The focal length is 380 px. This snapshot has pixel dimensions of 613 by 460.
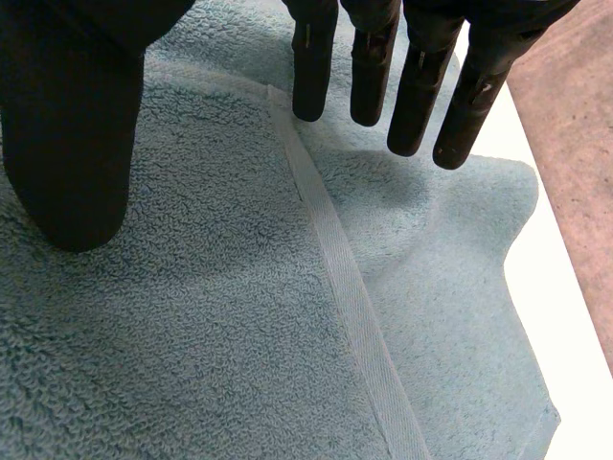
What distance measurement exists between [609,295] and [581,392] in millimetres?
130

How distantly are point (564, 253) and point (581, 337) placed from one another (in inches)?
4.01

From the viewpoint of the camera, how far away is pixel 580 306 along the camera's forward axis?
442 millimetres

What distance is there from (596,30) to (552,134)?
0.13 meters

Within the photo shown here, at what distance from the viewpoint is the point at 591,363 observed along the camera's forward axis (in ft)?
1.35

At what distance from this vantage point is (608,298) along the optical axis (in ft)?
1.44

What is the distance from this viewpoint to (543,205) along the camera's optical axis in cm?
47.0

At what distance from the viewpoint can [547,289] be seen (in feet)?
1.32

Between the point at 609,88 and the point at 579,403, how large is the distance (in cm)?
35.6

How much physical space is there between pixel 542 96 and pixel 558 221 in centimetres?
16.7

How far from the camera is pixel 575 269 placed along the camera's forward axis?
0.46 meters

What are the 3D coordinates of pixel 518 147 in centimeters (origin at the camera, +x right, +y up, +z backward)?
(27.7, 10.2, -48.1)

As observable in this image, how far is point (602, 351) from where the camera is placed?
439 millimetres

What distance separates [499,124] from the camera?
1.538ft

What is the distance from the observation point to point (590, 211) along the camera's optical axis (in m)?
0.45

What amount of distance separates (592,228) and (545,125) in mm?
144

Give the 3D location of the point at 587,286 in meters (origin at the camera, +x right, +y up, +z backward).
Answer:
(0.344, -0.072, -0.452)

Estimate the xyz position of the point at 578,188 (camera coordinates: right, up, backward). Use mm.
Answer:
(340, 48, -462)
